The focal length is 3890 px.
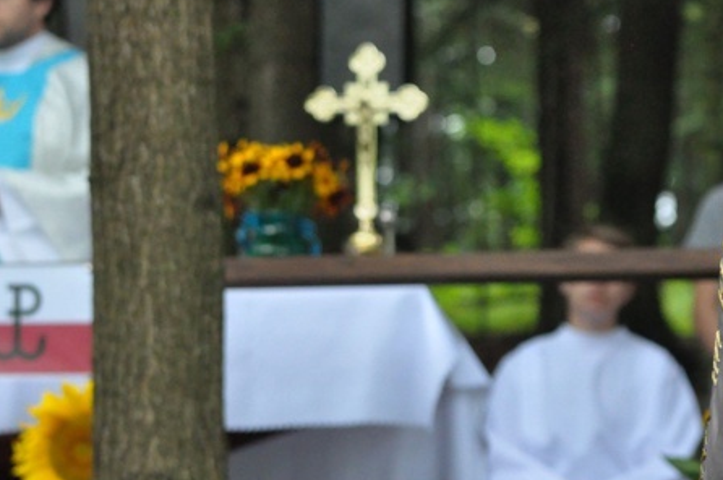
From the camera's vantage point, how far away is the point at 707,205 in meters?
13.3

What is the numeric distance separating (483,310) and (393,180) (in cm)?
232

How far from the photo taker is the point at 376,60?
10294 millimetres

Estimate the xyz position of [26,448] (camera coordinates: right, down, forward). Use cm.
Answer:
(-66, 41, 764)

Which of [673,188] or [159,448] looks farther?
[673,188]

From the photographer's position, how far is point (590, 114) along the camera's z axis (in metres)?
31.2

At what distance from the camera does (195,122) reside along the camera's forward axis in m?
5.07

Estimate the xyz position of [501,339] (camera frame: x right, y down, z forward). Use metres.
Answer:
(0.83, 0.59, 23.00)

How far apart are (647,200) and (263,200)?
1150 centimetres

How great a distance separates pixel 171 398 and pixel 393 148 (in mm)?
21239

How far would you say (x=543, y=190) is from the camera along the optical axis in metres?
22.9

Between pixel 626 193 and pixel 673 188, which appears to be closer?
pixel 626 193

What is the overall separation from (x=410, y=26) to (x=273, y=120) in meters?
0.88

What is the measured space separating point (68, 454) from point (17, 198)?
2.09 meters

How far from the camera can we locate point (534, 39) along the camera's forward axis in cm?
2334

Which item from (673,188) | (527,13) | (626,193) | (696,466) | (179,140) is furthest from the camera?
(673,188)

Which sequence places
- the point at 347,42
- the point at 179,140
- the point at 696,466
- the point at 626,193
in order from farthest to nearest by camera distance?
the point at 626,193 > the point at 347,42 > the point at 696,466 > the point at 179,140

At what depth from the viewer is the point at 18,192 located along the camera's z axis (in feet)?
31.8

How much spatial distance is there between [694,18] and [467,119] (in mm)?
2242

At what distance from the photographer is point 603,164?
21.0 metres

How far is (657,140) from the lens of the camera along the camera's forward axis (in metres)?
20.3

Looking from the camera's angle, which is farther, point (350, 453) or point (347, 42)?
point (347, 42)

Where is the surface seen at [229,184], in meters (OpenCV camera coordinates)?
(-0.31, -0.13, 9.12)
